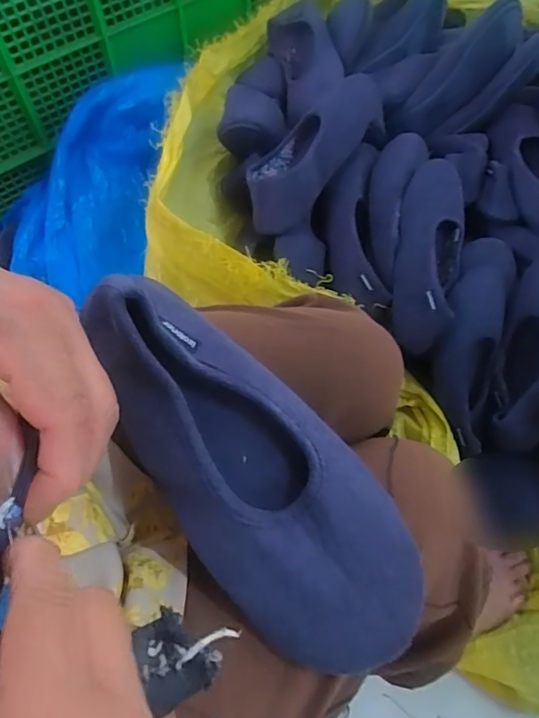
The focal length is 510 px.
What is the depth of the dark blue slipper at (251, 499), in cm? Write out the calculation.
Opposite edges: (99, 283), (398, 656)
Actual size parallel to the image plane ≈ 26.1 cm
Size in pixels = √((398 - 99)² + (656 - 283)²) = 478 px
Depth = focal length × actual size / size in pixels = 510 × 26.1 / 478 = 27.8 cm
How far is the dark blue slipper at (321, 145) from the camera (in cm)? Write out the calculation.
Opposite edges: (253, 222), (379, 96)
Actual size parallel to the image plane ≈ 24.5 cm
Size in pixels = √((379 - 253)² + (222 - 96)²) = 178 px
Depth = focal length × actual size / size in pixels = 510 × 24.5 / 178 = 70.2 cm
